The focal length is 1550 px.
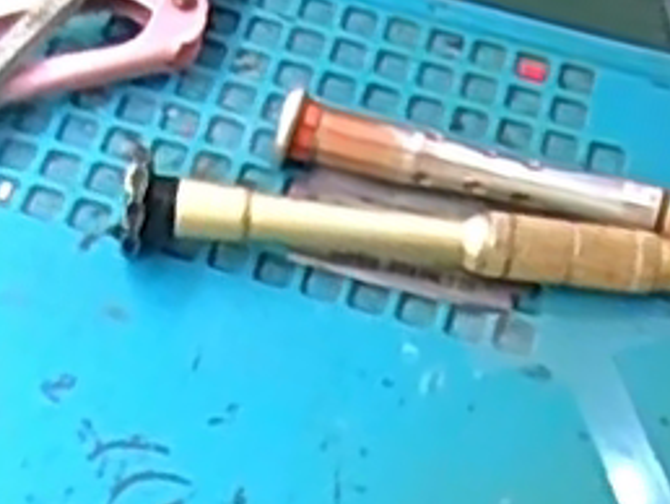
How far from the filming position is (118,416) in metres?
0.234

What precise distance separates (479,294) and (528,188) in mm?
20

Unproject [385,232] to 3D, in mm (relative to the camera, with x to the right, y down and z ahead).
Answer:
(8, -3, 248)

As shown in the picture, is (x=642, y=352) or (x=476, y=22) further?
(x=476, y=22)

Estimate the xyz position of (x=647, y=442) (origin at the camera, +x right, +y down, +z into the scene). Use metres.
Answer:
(0.048, 0.029, 0.241)

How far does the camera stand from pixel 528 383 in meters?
0.245

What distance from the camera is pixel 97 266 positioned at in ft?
0.812

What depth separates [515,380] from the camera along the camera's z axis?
9.64 inches

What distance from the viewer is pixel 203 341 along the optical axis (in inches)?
9.55

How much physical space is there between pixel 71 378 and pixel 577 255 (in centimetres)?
8.2

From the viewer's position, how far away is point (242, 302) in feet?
0.814

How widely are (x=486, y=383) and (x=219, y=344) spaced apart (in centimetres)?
4.2

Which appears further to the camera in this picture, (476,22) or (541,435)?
(476,22)

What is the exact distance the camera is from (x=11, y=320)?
241mm

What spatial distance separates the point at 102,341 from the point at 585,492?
0.078 metres

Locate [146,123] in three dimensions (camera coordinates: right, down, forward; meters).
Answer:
(-0.032, -0.022, 0.266)

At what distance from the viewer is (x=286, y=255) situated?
0.252 metres

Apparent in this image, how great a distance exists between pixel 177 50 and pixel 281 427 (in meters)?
0.071

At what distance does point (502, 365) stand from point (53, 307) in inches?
2.82

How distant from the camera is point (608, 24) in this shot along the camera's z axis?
0.290 metres
